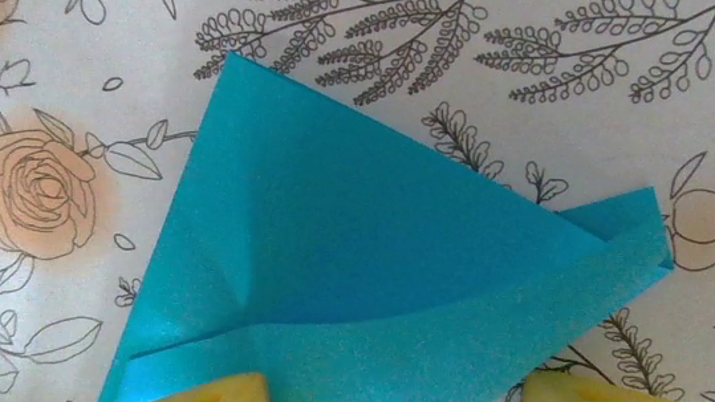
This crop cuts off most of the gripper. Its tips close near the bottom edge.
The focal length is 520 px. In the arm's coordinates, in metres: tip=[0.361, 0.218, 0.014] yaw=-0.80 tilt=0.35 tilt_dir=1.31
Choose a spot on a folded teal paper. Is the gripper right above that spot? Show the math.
Folded teal paper: at (364, 321)
Going straight down, the gripper lands at: (400, 397)
Offset right in the picture ≈ -0.005 m
Offset up in the picture ≈ 0.015 m
Picture right, in the arm's axes = (cos(yaw), sin(yaw)) = (cos(-0.80), sin(-0.80)) = (0.697, -0.717)
Picture up, in the arm's axes = (-sin(yaw), cos(yaw)) = (0.717, 0.697)
Move = offset right · picture right + offset up · picture up = -0.005 · (0.697, -0.717) + 0.015 · (0.717, 0.697) = (0.007, 0.014) m
Goal = tip + move = (0.361, 0.218) + (0.007, 0.014) = (0.368, 0.232) m
Length of the move = √(0.007² + 0.014²) = 0.016 m
Lined up (within 0.02 m)? 0.016 < 0.02, so yes
